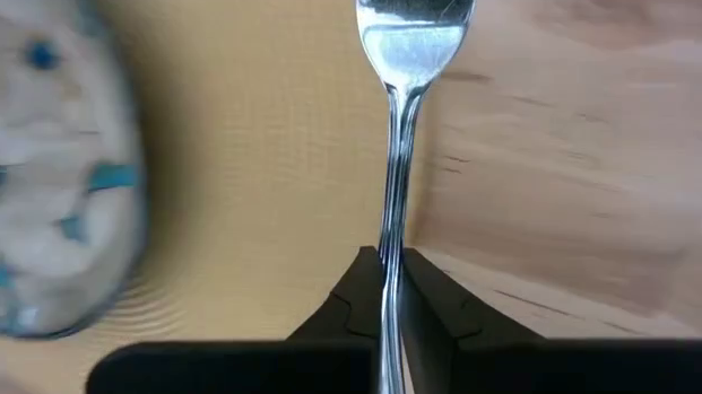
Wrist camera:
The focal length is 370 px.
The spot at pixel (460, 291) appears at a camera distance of 75 mm.
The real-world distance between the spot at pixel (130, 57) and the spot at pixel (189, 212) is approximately 79 mm.
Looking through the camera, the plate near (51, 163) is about 191 mm away.
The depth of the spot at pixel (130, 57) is 172 mm.
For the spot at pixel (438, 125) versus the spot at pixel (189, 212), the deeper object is the spot at pixel (189, 212).
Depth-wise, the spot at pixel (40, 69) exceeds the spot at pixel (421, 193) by 29 mm.
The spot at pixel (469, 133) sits 138 mm from the camera.
